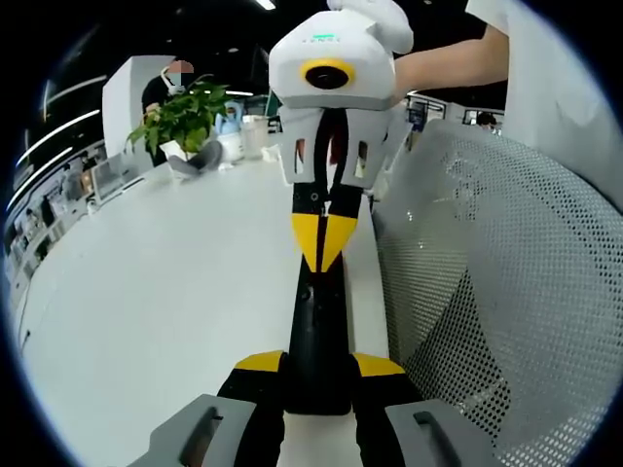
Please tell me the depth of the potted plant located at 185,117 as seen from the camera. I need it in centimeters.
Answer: The potted plant located at 185,117 sits about 39.2 centimeters away.
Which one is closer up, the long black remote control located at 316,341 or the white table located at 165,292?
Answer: Closer: the long black remote control
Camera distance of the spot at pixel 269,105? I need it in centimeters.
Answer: It's about 137.3 centimeters away.
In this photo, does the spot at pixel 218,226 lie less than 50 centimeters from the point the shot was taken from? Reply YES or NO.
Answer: YES
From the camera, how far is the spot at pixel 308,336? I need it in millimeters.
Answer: The spot at pixel 308,336 sits about 126 millimeters away.
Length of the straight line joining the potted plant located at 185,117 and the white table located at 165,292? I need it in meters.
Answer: It's about 0.540 meters.
